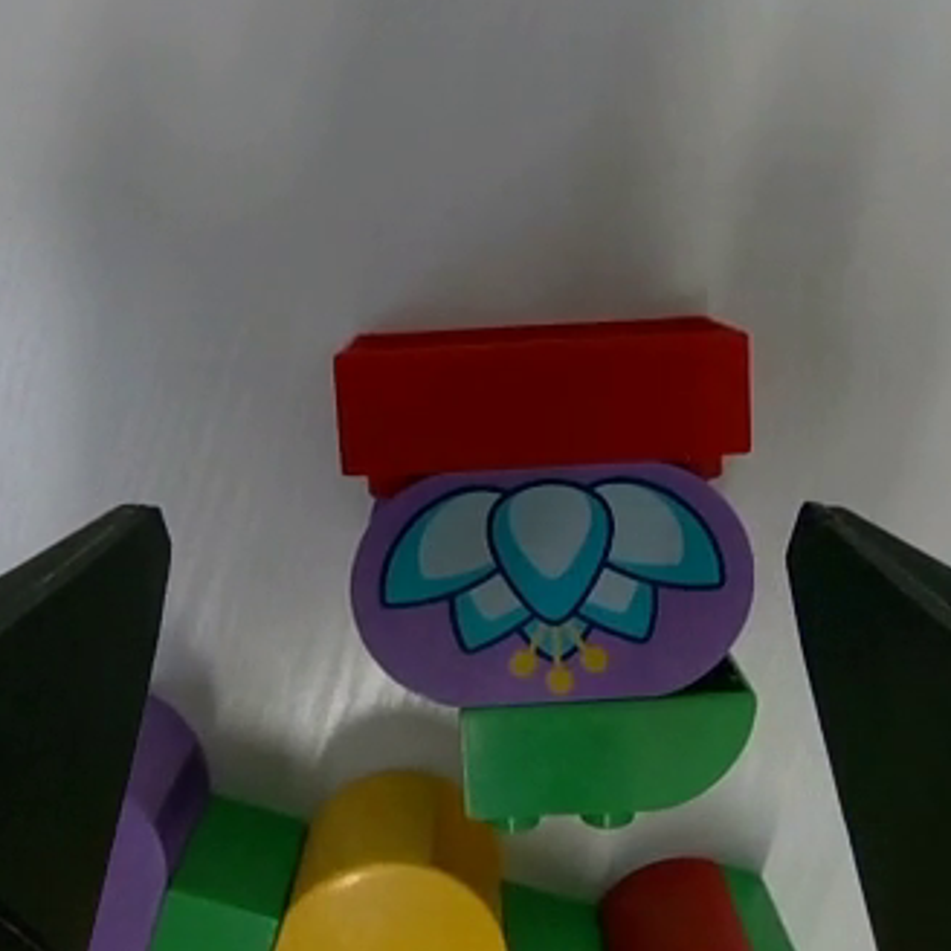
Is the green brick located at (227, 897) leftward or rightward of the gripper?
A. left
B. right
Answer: A
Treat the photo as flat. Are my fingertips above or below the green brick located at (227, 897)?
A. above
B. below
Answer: A
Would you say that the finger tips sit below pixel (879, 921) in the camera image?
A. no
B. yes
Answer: A
